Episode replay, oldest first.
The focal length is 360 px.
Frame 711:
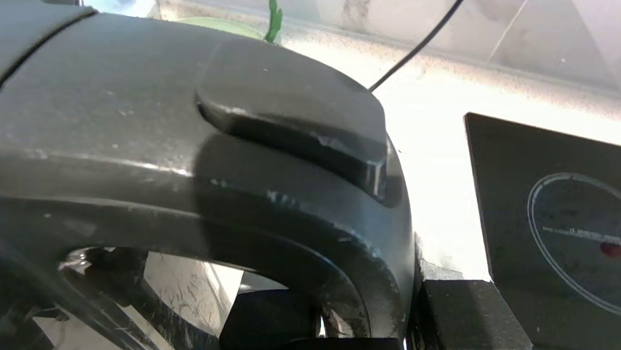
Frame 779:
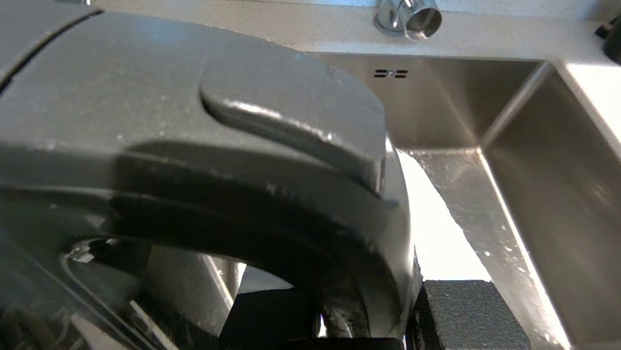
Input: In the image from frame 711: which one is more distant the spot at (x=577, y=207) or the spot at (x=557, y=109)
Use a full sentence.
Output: Of the spot at (x=577, y=207) and the spot at (x=557, y=109), the one with the larger depth is the spot at (x=557, y=109).
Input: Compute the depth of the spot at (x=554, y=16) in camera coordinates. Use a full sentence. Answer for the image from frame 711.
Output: In camera coordinates, the spot at (x=554, y=16) has a depth of 46.9 centimeters.
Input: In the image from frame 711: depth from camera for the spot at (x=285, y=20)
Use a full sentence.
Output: The spot at (x=285, y=20) lies at roughly 51.1 centimeters from the camera.
